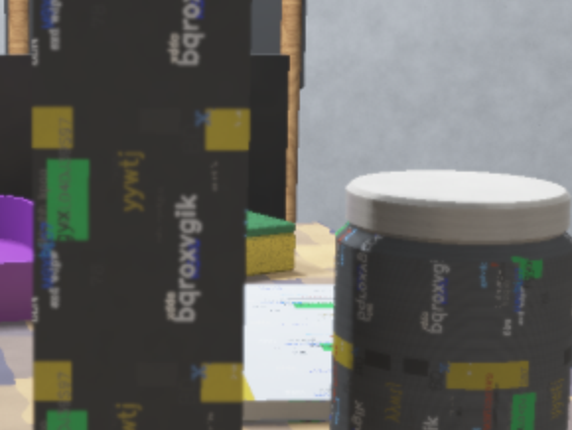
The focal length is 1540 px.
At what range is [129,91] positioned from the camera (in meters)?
0.376

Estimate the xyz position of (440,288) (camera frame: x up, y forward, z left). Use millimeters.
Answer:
(-25, 537, -53)

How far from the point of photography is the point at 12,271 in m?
0.849

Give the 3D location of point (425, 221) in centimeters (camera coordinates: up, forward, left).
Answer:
(-0.2, 53.8, -4.8)

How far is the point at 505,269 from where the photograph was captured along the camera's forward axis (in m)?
0.536

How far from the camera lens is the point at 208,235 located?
1.258 ft

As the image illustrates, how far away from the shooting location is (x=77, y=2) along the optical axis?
37.1 cm

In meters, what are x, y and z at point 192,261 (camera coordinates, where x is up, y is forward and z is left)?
(-0.012, 0.384, 0.023)

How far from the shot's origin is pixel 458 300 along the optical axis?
0.536m

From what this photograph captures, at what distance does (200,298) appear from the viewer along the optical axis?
15.19 inches

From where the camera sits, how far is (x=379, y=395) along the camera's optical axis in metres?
0.552

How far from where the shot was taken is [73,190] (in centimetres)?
37.8
